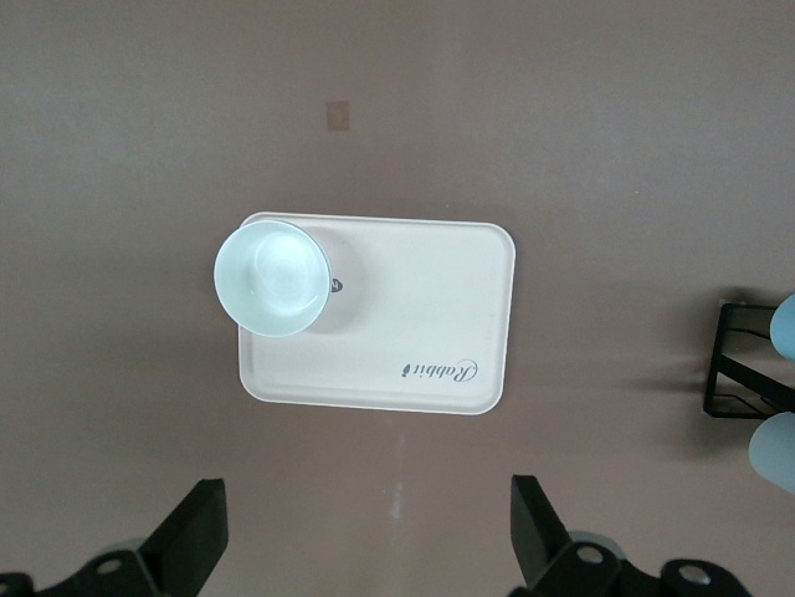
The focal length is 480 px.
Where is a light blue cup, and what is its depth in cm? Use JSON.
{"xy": [271, 266], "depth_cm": 53.0}
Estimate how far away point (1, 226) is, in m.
0.551
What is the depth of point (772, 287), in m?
0.523
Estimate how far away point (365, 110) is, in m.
0.506
